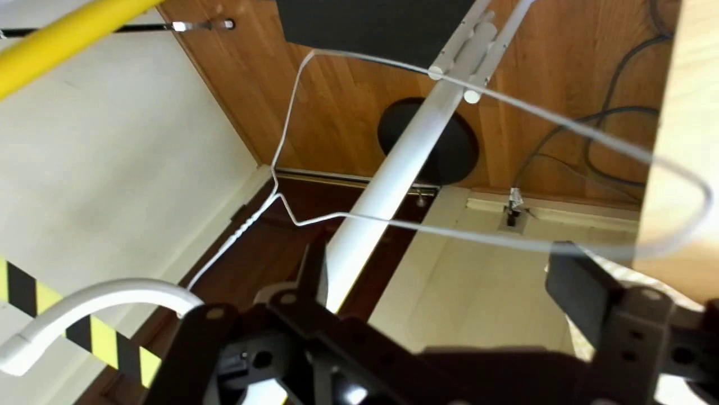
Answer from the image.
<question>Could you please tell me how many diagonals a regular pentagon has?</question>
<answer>A regular pentagon has five diagonals.</answer>
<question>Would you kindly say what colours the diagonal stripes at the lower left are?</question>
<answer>Black and yellow</answer>
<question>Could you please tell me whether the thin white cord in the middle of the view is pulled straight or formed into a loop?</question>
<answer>The thin white cord is formed into a loop.</answer>
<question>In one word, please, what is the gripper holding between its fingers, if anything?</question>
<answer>Nothing</answer>
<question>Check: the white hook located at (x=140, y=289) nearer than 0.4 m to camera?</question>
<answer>Yes.</answer>
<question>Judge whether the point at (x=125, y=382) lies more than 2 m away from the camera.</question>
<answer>No.</answer>
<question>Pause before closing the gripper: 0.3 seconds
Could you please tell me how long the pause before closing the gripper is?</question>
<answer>0.3 seconds</answer>
